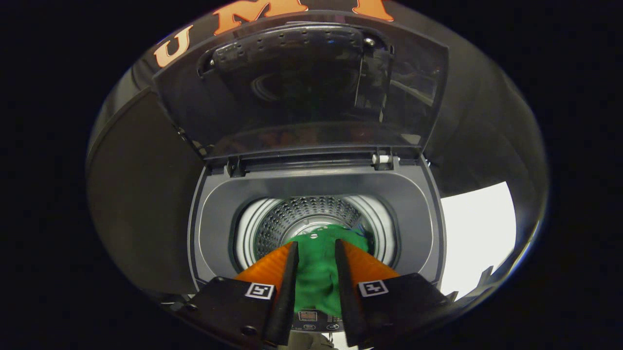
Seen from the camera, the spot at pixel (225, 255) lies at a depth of 208 mm.
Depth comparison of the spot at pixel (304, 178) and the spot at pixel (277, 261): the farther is the spot at pixel (304, 178).
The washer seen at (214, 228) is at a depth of 213 mm.
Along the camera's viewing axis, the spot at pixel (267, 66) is 120 mm out.
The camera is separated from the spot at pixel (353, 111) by 172 mm.
